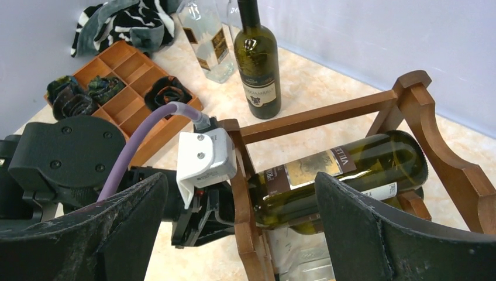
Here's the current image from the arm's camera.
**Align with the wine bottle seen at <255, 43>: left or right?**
right

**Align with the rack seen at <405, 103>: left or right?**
right

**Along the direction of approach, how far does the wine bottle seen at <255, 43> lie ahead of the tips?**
30.4 cm

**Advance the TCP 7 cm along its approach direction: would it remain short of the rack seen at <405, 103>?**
yes

